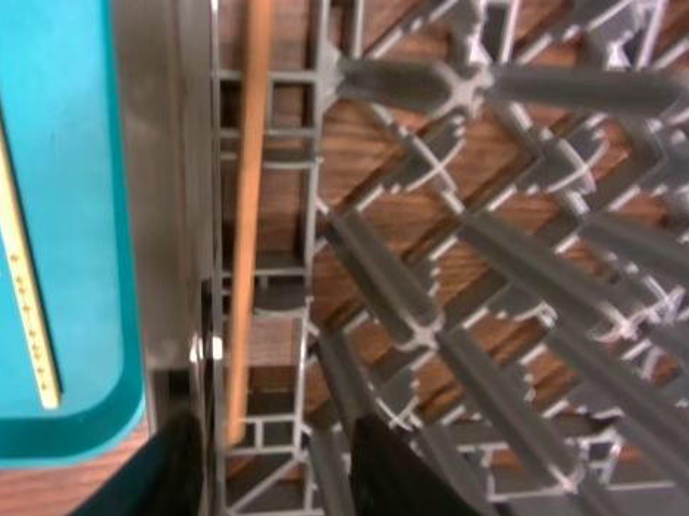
Up or down relative to the camera picture to get the arm pointing at the grey dish rack at [472, 221]? Up.
sideways offset the grey dish rack at [472, 221] vs gripper Right by 73 mm.
Along the gripper's pointing direction, would the grey dish rack at [472, 221] lie beyond a 50 mm advance? Yes.
